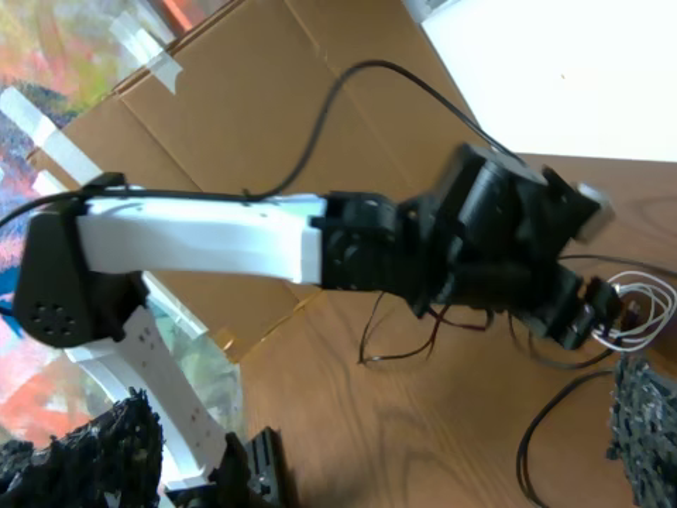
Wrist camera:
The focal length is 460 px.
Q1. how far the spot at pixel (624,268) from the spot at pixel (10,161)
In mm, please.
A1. approximately 1057 mm

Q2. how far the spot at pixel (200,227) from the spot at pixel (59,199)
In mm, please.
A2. approximately 103 mm

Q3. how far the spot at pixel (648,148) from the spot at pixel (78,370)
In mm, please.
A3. approximately 1184 mm

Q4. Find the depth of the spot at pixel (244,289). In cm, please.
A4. approximately 106 cm

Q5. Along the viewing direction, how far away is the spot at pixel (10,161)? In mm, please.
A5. approximately 901 mm

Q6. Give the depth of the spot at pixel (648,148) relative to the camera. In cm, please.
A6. approximately 67 cm

